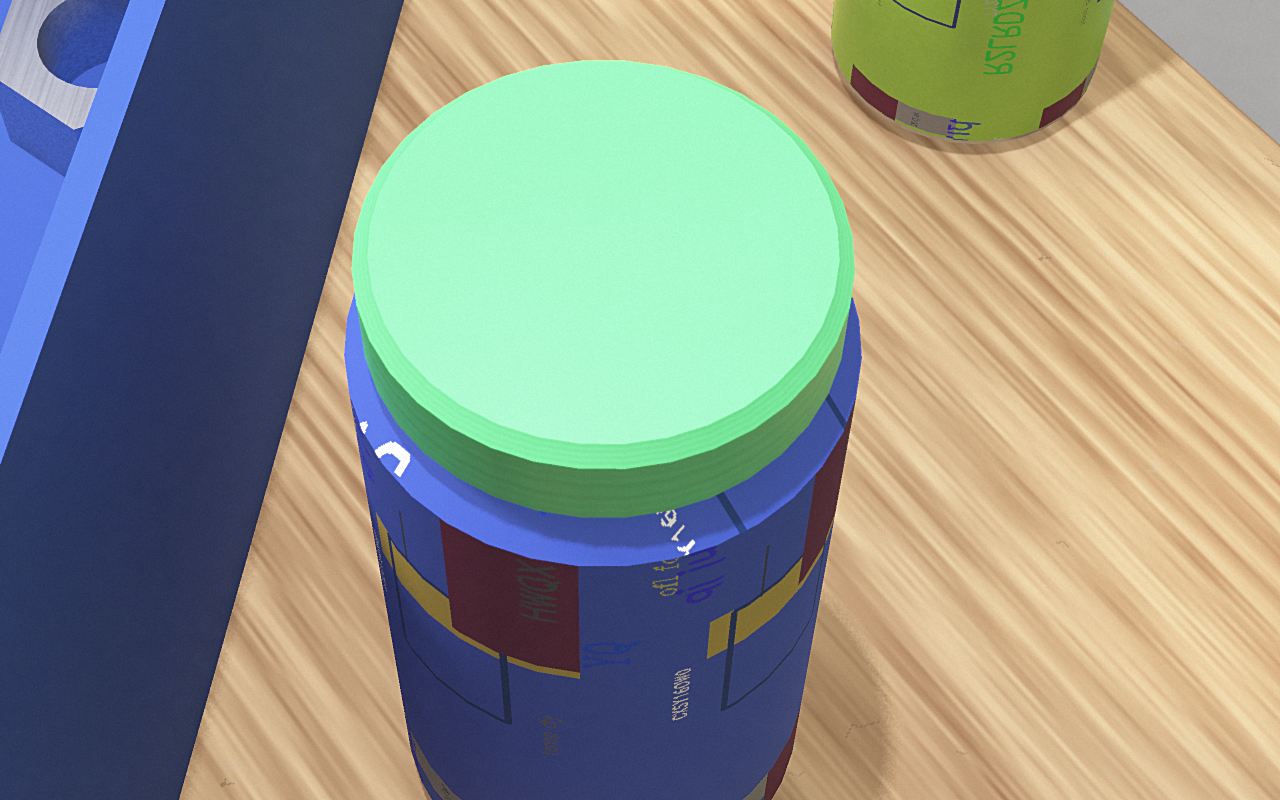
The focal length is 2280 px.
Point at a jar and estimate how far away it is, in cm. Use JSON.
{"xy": [602, 431], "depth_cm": 25.1}
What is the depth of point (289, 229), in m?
0.390
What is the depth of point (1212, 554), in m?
0.397
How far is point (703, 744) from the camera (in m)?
0.316
